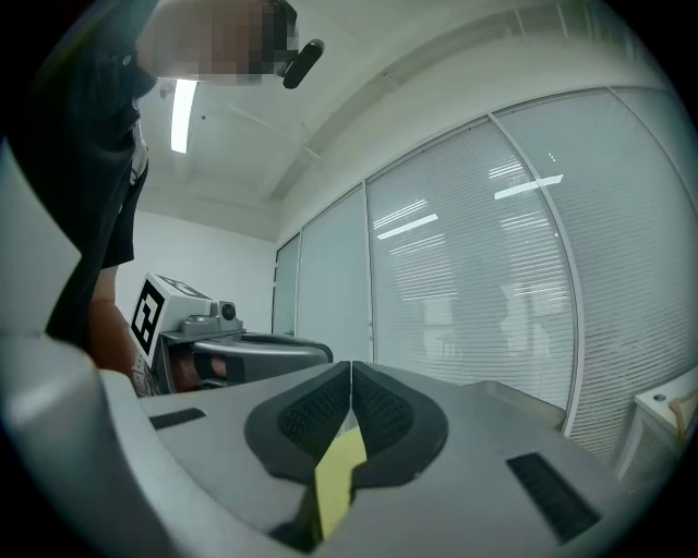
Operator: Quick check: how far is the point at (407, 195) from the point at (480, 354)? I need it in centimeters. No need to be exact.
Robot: 104 centimeters
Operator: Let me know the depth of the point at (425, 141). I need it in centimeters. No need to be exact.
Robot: 91 centimeters
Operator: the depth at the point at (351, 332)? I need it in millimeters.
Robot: 1215 millimeters
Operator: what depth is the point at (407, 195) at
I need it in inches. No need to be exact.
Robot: 40 inches
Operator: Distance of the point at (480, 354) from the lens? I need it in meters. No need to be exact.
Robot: 0.62 meters
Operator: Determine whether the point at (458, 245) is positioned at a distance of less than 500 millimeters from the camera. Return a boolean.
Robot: False
